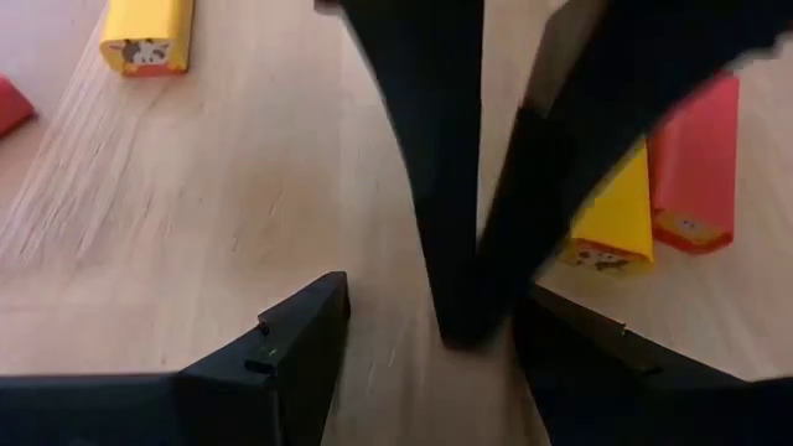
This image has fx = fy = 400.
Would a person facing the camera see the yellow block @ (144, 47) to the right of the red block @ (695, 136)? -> yes
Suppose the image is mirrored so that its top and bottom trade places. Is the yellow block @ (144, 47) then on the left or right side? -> left
